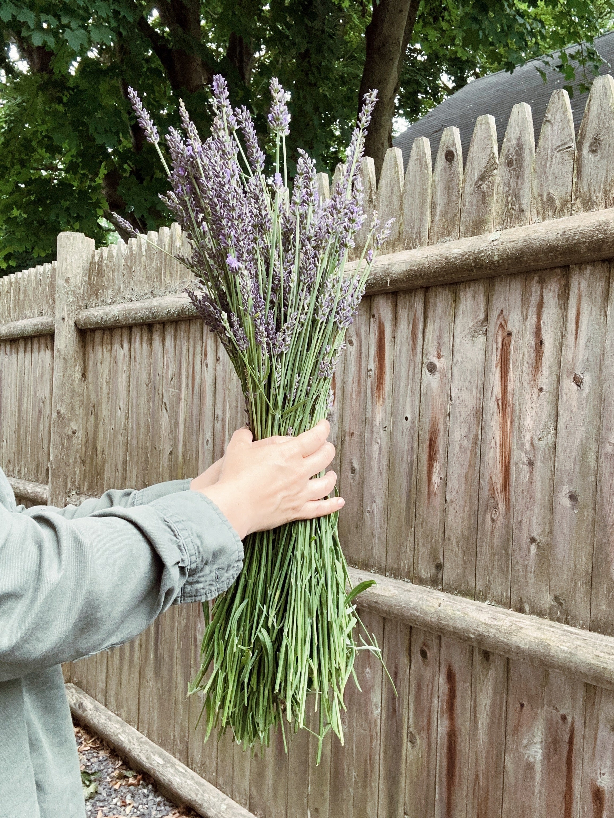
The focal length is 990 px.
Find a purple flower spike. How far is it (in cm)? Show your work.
Location: (279, 110)
Endpoints: (276, 77), (281, 136)
Apparent size = sqrt((281 - 276)^2 + (136 - 77)^2) = 59 px
Physical size ≈ 5.8 cm
Distance = focal length * physical size / apparent size = 990 * 5.8 / 59 = 97.3 cm
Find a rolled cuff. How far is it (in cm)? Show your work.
Location: (202, 544)
Endpoints: (184, 482), (219, 595)
Apparent size = sqrt((219 - 184)^2 + (595 - 482)^2) = 118 px
Physical size ≈ 9.9 cm
Distance = focal length * physical size / apparent size = 990 * 9.9 / 118 = 83.1 cm
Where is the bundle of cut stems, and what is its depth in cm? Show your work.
Location: (283, 396)
Endpoints: (273, 82), (293, 730)
Apparent size = sqrt((293 - 273)^2 + (730 - 82)^2) = 648 px
Physical size ≈ 66.1 cm
Distance = focal length * physical size / apparent size = 990 * 66.1 / 648 = 101.0 cm
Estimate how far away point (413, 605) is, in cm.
138.2
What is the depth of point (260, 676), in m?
1.056
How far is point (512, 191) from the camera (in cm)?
129.3
